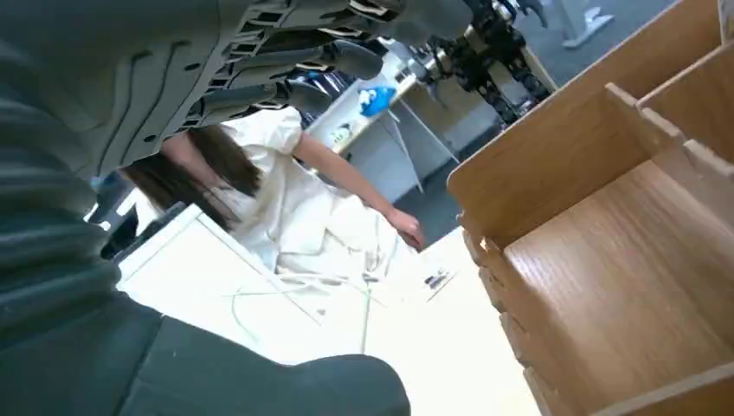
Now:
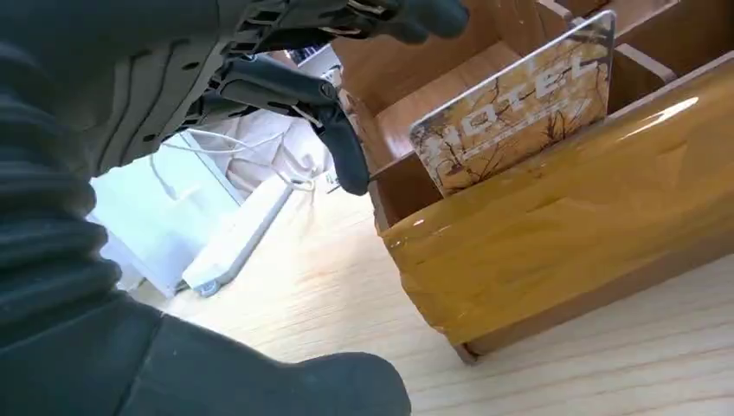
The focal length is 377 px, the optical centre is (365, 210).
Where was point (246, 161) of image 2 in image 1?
[298, 254]
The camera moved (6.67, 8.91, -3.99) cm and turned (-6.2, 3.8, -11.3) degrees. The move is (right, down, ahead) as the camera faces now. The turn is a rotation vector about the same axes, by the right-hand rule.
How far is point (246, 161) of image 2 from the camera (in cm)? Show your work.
Match in image 1: (298, 254)
Lens distortion: small
Corrected for the turn = (298, 254) rotated by (6.2, -3.8, 11.3) degrees = (269, 197)
Disparity in y = 197 - 161 = 36 px
Pixels from centre = 197 - 210 = -13 px
Depth = (focal length × move down - pixels from centre × move ahead) / disparity = (377 × 8.91 - (-13) × (-3.99)) / 36 = (3359.07 - 51.87) / 36 = 3307.2 / 36 = 91.9 cm
